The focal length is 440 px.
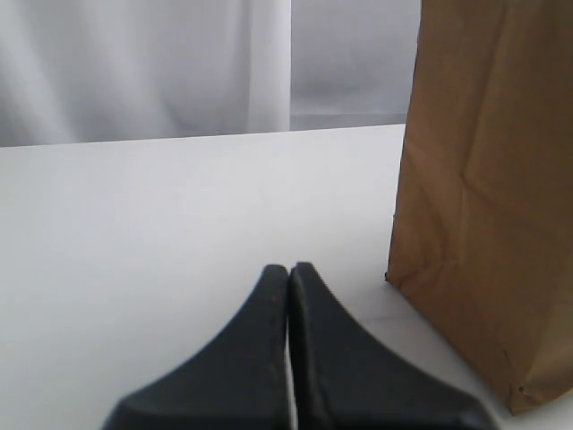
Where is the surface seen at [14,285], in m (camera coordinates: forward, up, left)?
(0.394, -0.080, 0.239)

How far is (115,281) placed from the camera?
1.290 ft

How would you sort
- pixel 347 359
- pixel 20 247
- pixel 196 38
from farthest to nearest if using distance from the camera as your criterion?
pixel 196 38 → pixel 20 247 → pixel 347 359

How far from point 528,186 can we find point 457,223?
6.2 cm

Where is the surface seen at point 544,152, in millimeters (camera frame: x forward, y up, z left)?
(216, 21, -126)

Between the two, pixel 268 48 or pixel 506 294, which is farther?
pixel 268 48

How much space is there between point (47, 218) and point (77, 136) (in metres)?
0.249

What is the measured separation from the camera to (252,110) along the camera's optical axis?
686mm

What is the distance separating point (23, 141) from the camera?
681 mm

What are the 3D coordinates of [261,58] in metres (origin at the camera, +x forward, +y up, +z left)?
(0.645, 0.199, 0.034)

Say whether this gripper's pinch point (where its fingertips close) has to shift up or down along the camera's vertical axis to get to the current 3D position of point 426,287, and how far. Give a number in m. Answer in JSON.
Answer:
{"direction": "down", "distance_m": 0.037}

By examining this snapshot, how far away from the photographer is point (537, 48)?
0.679ft

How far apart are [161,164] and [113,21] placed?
210 mm

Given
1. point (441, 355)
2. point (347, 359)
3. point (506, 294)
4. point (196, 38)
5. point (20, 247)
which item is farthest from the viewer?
point (196, 38)

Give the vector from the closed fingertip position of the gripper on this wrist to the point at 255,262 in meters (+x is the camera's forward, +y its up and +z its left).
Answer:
(0.288, -0.031, 0.029)

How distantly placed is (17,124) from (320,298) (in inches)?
27.92

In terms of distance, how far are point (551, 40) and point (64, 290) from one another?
1.290 ft

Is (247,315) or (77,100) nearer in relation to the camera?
(247,315)

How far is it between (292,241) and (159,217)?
5.89 inches

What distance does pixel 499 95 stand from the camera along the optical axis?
9.12 inches

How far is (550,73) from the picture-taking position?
203 mm

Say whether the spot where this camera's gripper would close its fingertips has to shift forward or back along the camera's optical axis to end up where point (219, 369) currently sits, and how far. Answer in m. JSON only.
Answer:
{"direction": "back", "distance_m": 0.053}

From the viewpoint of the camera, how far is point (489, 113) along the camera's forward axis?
241mm

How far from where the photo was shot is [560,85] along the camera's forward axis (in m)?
0.200

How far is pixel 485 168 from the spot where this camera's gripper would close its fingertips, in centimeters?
18.0

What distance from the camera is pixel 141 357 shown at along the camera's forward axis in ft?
1.064
